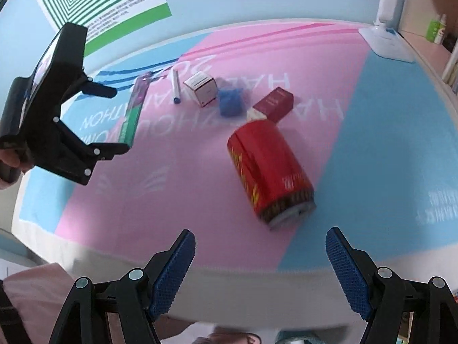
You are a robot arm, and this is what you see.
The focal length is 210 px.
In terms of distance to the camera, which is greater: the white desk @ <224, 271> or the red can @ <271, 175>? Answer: the white desk
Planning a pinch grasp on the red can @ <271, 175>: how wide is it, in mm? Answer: 59mm
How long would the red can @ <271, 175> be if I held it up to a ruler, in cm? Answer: 10.7cm
